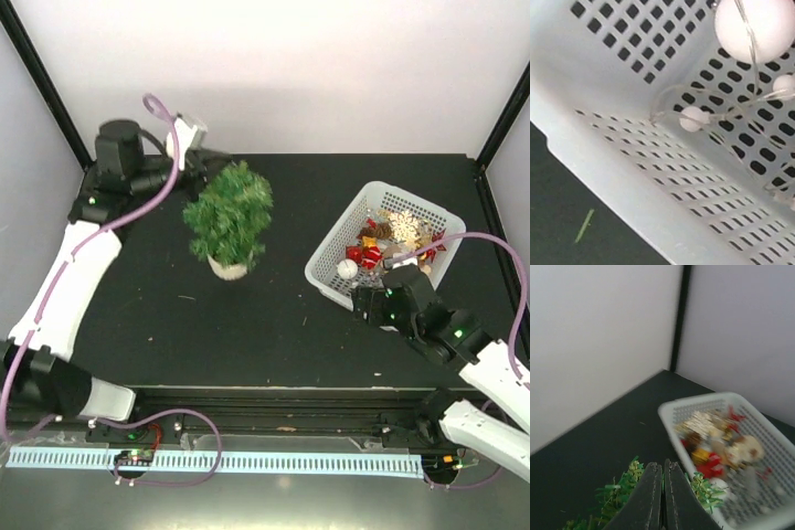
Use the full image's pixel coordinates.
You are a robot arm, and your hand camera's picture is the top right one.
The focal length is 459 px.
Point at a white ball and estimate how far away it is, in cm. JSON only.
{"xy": [756, 21], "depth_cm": 24.9}
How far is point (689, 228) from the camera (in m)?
0.169
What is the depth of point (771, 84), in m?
0.283
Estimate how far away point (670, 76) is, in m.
0.294
